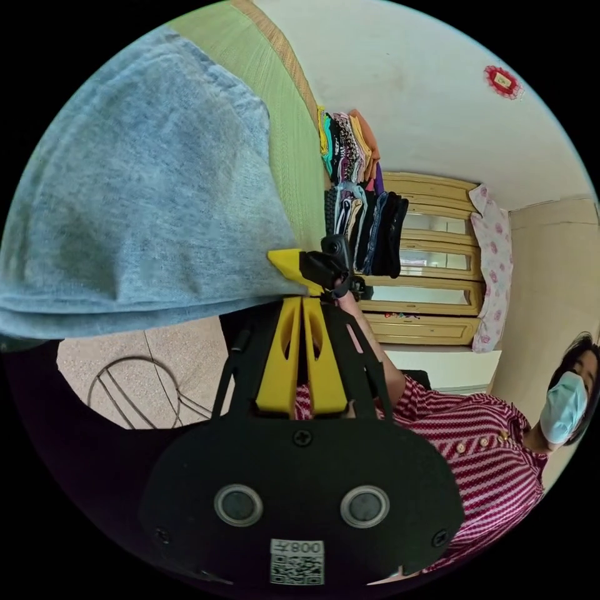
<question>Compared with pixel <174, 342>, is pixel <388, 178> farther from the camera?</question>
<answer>yes</answer>
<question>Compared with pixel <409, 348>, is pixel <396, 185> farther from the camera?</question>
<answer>no</answer>
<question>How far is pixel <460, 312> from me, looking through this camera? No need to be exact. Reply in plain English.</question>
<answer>It's roughly 5 feet from the lens.</answer>
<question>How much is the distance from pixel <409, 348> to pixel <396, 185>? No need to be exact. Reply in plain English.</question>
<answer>Approximately 6 feet.</answer>
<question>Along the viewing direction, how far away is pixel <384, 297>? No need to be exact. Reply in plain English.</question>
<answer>Estimated at 6 feet.</answer>
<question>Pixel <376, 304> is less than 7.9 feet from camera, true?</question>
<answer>yes</answer>
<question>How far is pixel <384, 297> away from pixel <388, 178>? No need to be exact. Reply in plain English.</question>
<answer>It's about 4 feet.</answer>
